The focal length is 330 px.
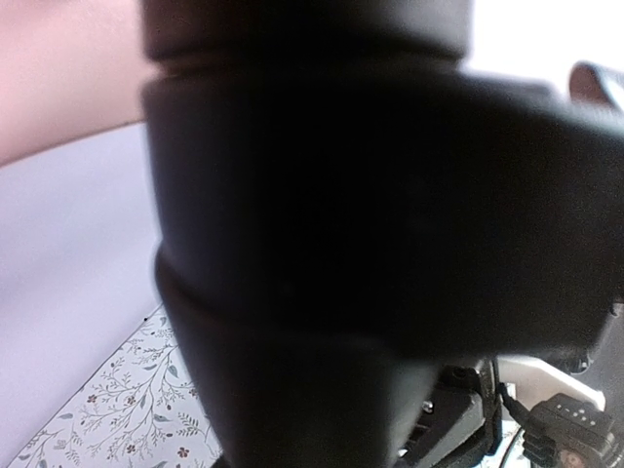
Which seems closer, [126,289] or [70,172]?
[70,172]

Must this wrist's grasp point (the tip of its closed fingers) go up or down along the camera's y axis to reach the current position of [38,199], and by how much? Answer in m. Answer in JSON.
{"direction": "up", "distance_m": 0.094}

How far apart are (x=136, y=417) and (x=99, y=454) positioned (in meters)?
0.09

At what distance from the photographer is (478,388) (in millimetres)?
134

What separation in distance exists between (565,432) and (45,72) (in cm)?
62.5

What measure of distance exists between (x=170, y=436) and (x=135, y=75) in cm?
59.6

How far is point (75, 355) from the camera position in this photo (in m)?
0.44

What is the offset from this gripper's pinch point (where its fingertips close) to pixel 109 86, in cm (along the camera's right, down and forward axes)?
(-33.2, -29.0, 35.7)

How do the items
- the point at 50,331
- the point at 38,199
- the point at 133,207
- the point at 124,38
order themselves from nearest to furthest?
1. the point at 38,199
2. the point at 50,331
3. the point at 124,38
4. the point at 133,207

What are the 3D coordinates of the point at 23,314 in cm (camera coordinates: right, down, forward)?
(-41.0, 12.2, 34.5)

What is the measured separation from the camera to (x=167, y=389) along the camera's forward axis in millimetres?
459

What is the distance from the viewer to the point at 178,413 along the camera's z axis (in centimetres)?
42.1

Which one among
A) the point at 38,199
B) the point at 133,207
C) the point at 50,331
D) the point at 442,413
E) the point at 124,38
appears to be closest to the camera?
the point at 442,413

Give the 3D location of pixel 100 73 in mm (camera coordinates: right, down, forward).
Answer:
(-337, -252, 426)

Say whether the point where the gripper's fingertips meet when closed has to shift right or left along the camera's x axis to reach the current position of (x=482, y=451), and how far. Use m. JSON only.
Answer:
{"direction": "right", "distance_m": 0.097}

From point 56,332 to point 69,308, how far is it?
0.05 m

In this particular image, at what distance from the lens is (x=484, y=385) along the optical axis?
135 mm

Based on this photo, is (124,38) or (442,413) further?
(124,38)

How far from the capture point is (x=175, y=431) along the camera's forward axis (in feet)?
1.29

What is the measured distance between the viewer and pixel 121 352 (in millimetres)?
517

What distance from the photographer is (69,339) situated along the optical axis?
1.409 ft

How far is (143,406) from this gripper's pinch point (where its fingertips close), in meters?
0.47

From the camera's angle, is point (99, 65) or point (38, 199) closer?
point (38, 199)

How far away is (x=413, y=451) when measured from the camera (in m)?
0.13

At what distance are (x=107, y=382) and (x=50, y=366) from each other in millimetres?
106

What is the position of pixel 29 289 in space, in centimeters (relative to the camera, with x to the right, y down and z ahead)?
(-40.3, 8.6, 35.7)

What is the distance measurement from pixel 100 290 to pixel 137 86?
14.60 inches
